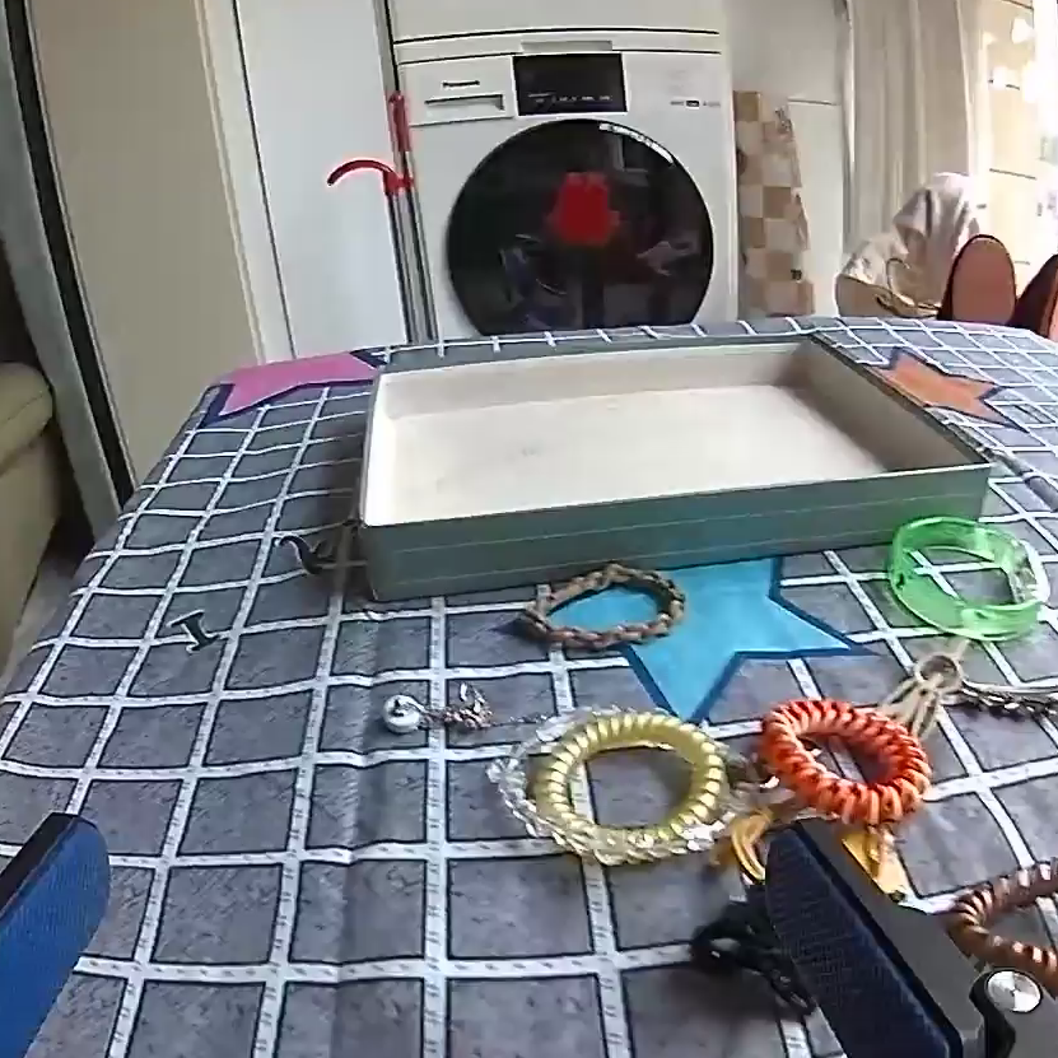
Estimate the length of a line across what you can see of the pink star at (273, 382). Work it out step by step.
Physical size ≈ 11.6 cm
Edges: (221, 396), (364, 360)
Size in pixels = sqrt((364 - 221)^2 + (396 - 360)^2) = 147 px
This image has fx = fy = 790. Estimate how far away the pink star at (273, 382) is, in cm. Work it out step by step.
Depth = focal length * physical size / size in pixels = 790 * 11.6 / 147 = 62.3 cm
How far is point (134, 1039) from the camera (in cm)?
17.0
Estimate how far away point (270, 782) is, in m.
0.247
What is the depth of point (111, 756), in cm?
26.6
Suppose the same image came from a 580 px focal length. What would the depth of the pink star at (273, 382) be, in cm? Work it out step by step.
Depth = focal length * physical size / size in pixels = 580 * 11.6 / 147 = 45.8 cm
